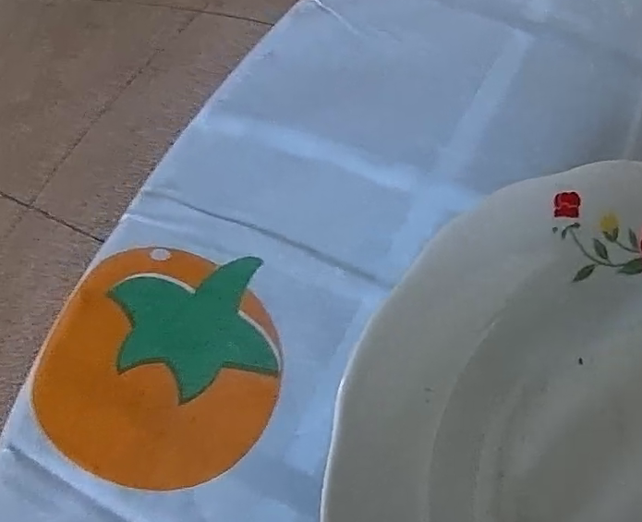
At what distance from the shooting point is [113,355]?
175 mm

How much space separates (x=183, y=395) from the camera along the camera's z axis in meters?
0.165

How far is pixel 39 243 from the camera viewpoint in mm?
1285

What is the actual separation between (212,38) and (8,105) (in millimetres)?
679

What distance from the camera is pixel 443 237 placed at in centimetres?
12.6

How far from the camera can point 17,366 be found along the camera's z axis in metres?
1.140

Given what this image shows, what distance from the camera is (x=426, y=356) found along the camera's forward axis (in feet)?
0.387

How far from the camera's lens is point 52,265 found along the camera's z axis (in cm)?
124.5

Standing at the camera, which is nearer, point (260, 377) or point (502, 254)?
point (502, 254)

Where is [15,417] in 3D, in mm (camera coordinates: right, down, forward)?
(-107, 46, 171)

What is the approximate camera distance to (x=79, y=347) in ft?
0.586

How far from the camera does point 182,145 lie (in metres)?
0.213

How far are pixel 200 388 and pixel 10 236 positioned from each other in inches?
54.61

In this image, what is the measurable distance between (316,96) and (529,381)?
0.138 meters

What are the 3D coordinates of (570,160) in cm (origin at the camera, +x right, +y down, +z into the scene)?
(8.6, -4.0, 18.8)

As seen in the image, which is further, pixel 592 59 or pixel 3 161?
pixel 3 161

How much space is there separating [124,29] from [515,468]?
185.2cm

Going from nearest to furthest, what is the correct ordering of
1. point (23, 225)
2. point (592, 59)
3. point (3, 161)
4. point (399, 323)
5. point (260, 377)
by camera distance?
1. point (399, 323)
2. point (260, 377)
3. point (592, 59)
4. point (23, 225)
5. point (3, 161)

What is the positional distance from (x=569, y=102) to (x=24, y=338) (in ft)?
4.110

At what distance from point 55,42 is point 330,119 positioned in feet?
6.194

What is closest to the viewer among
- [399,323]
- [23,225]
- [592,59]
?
[399,323]

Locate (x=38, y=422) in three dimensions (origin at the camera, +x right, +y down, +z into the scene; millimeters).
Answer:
(-96, 48, 168)

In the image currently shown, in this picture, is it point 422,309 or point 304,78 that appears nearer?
point 422,309
